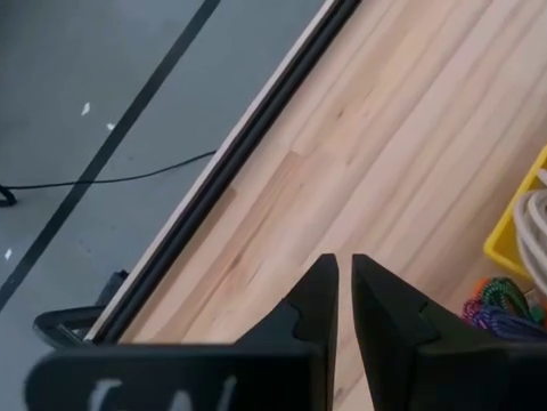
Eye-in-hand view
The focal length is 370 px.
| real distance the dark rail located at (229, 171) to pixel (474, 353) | 42.2 cm |
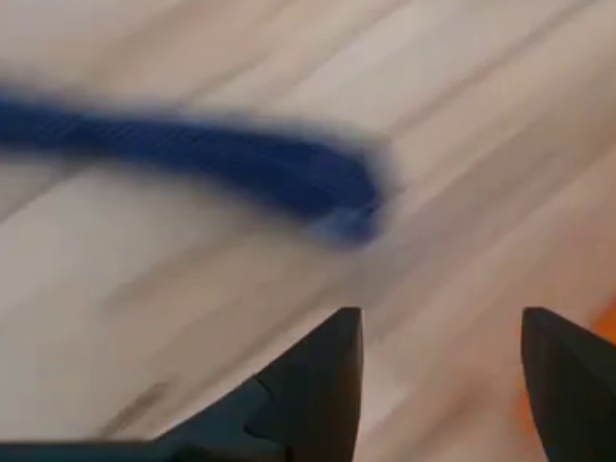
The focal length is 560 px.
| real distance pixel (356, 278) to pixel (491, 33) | 9.7 cm |
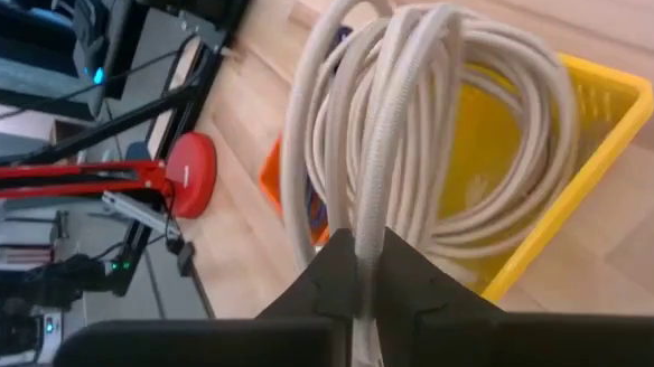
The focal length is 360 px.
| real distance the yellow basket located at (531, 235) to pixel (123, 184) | 56.1 cm |
